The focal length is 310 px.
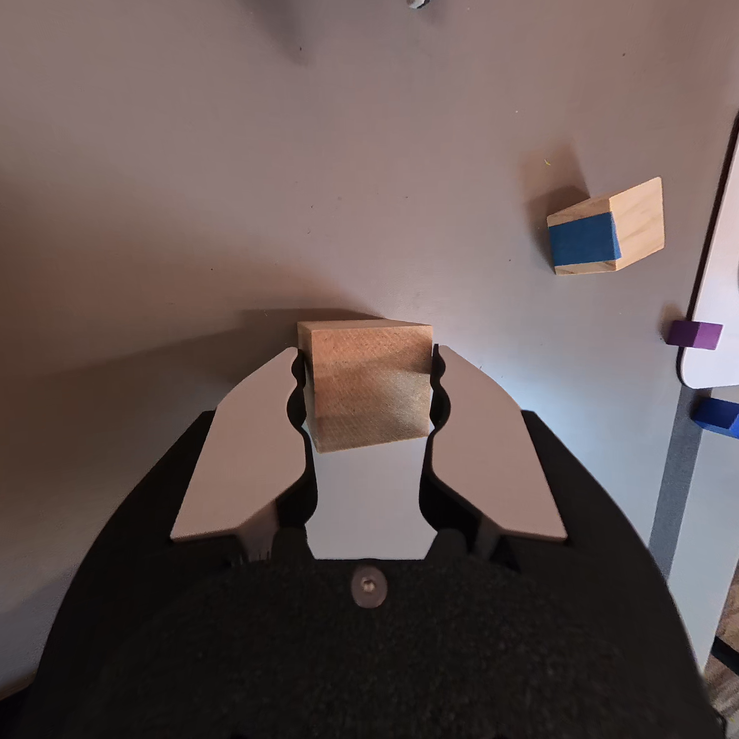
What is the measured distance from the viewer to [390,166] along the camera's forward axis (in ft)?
0.521

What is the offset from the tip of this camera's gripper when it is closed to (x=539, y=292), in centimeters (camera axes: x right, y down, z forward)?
(11.3, -4.3, 6.1)

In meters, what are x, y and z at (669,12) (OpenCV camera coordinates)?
(0.185, -0.220, 0.191)

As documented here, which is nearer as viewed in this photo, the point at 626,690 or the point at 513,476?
the point at 626,690

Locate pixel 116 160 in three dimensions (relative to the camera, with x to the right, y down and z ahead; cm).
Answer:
(-10.2, -8.4, 12.5)

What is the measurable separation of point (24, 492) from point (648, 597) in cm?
21.9

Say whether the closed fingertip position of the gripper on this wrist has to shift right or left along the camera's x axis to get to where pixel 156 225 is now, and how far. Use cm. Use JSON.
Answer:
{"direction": "left", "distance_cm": 9.1}

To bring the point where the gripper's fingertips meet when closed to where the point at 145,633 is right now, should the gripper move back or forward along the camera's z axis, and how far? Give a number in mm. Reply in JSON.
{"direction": "back", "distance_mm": 100}

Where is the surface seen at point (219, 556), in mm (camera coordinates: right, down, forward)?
(-28, 35, 57)

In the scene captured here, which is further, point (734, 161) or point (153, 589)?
point (734, 161)

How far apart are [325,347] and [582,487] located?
87mm

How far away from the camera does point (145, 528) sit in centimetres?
6.1

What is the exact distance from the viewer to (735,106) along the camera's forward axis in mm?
225

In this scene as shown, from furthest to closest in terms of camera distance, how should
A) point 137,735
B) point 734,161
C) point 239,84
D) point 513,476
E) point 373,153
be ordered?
point 734,161, point 373,153, point 239,84, point 513,476, point 137,735

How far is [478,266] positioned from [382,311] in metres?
0.067

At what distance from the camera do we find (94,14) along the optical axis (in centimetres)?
11.4

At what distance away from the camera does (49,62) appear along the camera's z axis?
0.113 m

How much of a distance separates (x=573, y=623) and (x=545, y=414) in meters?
0.211

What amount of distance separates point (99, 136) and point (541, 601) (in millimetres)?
198

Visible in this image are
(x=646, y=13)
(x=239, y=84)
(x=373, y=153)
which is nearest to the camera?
(x=239, y=84)

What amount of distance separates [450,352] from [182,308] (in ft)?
0.400

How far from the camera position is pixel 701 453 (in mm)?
310

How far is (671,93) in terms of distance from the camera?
20.5cm

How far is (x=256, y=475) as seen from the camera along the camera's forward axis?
0.072m

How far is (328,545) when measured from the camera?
0.195m

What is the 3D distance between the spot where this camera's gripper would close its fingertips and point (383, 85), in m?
0.129

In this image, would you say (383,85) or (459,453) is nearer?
(459,453)
